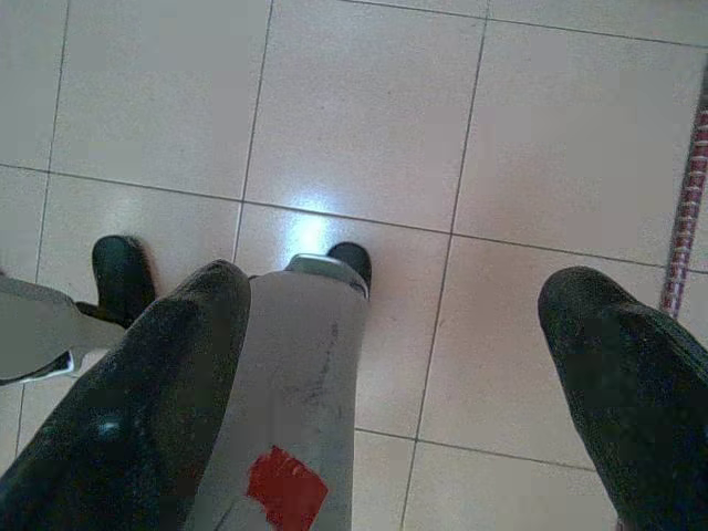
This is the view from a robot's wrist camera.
The camera's distance to point (517, 183) comes out to 60 cm.
A straight line from point (281, 132) to point (92, 227) would be 30 cm long.
The camera sees point (281, 132) at a depth of 61 cm.
For point (120, 362) versus point (553, 240), the deeper object is point (553, 240).
